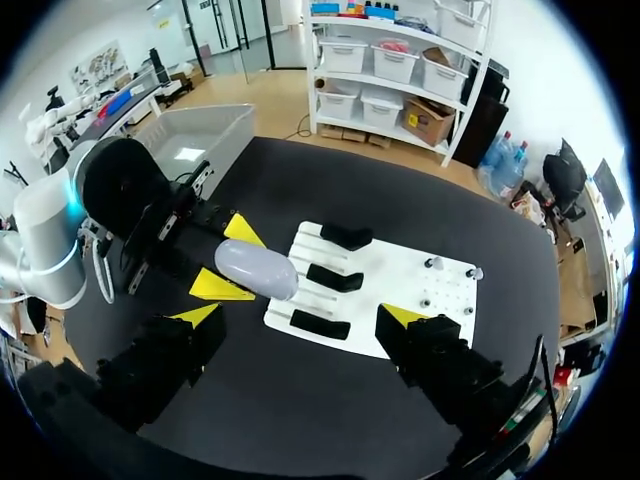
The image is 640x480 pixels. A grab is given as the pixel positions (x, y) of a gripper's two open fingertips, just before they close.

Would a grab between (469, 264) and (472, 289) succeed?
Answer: Yes

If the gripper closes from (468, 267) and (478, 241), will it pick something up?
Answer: No

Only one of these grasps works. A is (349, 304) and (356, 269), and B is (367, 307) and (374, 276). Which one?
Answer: A

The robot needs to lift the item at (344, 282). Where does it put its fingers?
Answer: [[328, 298], [337, 267]]

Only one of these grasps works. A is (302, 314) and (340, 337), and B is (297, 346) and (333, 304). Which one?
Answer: B

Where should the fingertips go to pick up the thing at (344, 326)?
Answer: [[313, 343], [324, 309]]

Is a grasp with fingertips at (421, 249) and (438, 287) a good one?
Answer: Yes

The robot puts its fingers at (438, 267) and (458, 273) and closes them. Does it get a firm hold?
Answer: No

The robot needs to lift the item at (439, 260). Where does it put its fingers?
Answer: [[412, 263], [450, 272]]

